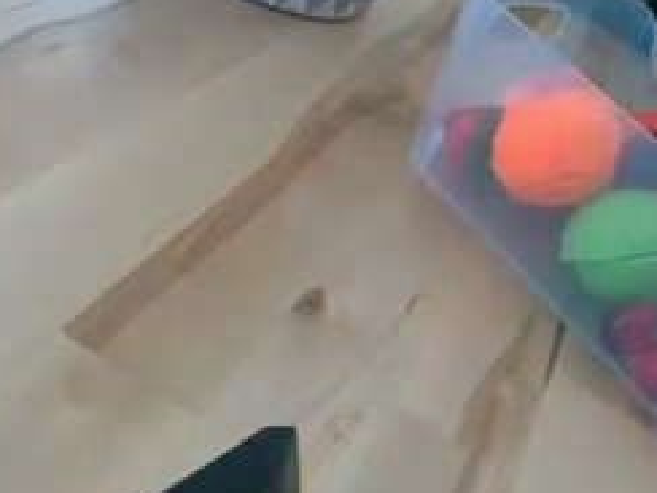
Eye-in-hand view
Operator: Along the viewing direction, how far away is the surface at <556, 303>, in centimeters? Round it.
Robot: 28 cm
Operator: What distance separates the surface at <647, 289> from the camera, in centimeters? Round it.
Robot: 27 cm
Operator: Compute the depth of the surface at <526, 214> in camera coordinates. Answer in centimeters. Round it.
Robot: 29 cm
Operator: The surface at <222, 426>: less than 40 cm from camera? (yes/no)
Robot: Yes
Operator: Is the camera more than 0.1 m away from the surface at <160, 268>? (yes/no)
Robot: Yes
